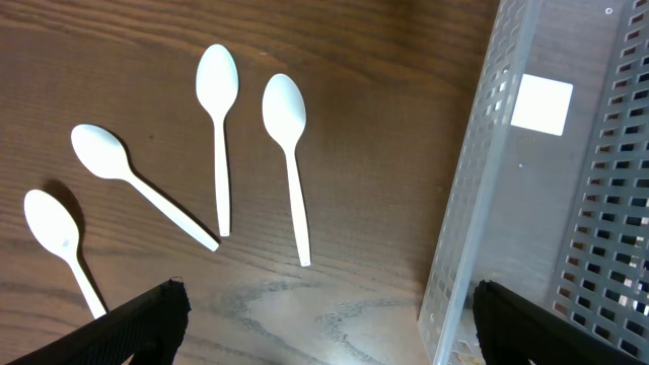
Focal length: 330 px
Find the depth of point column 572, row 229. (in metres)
Approximately 0.276 metres.
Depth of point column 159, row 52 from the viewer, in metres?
Approximately 0.290 metres.
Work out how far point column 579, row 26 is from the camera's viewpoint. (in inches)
Approximately 11.0 inches.
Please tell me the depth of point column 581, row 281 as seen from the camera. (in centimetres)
Approximately 25.6 centimetres.
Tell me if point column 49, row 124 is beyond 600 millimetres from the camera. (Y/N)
N.
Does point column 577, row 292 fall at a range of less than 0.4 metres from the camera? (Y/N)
Y.
